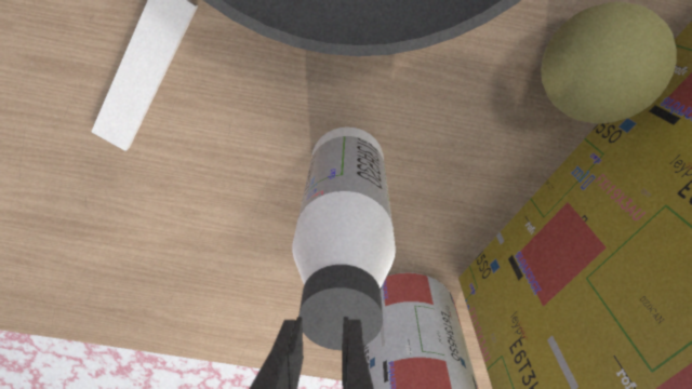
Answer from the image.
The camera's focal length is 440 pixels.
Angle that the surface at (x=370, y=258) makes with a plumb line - 19 deg
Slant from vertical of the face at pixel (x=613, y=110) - 54 deg
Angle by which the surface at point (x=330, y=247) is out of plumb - 19 deg
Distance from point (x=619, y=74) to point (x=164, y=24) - 9 inches
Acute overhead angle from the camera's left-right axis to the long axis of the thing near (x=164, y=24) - 56 deg
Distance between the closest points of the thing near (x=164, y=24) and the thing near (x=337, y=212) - 4 inches
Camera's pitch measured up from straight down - 29 deg
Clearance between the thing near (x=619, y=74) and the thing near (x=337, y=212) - 4 inches
